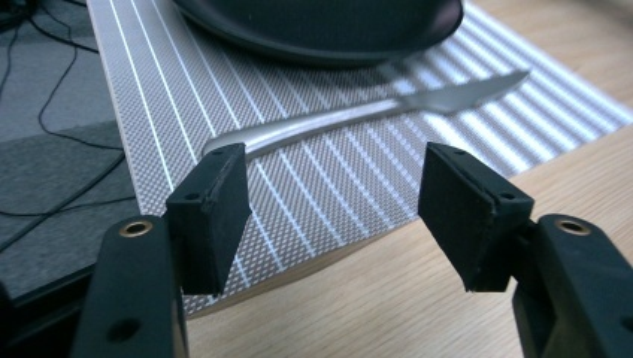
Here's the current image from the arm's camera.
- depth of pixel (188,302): 11 centimetres
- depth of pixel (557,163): 18 centimetres
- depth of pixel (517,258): 7 centimetres
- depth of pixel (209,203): 7 centimetres
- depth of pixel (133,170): 14 centimetres
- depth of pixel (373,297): 12 centimetres
